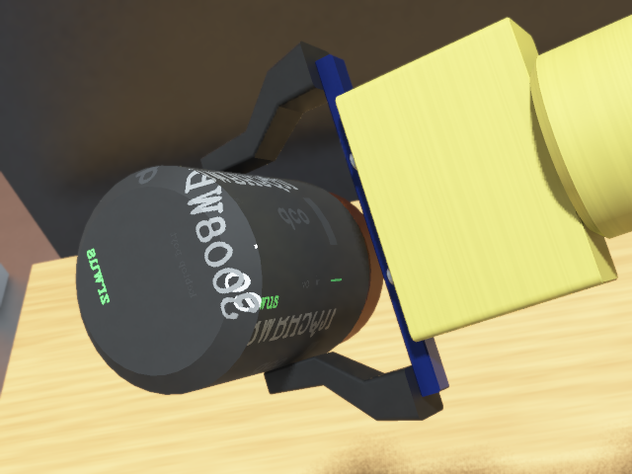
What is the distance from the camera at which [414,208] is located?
0.24m

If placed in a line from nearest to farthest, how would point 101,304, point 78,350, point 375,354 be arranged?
point 101,304
point 375,354
point 78,350

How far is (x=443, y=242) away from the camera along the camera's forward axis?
0.771ft

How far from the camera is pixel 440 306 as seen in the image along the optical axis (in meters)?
0.23

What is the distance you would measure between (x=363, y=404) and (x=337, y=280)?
38 mm

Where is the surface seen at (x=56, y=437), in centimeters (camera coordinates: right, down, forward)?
(-18.5, 14.3, 63.5)

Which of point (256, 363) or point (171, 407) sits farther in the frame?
point (171, 407)

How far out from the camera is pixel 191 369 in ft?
0.76

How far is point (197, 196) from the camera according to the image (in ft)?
0.76

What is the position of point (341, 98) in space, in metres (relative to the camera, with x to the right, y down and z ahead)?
(0.007, -0.039, 0.249)

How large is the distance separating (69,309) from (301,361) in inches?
19.49

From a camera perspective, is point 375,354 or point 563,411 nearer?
point 563,411

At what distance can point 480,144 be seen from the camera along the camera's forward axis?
0.23m

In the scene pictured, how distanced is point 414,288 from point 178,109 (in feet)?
1.69

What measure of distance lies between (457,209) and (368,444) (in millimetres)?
366

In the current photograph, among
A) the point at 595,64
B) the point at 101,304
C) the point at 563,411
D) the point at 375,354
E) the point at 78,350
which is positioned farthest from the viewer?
the point at 78,350

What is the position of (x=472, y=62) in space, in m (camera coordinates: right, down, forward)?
(0.041, -0.045, 0.231)

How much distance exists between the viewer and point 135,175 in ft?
0.80

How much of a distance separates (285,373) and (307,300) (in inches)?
1.04

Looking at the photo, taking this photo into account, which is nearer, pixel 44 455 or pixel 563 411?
pixel 563 411

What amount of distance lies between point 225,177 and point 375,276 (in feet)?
0.25

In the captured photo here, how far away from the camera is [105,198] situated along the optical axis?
0.25m

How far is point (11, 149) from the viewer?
0.74 m
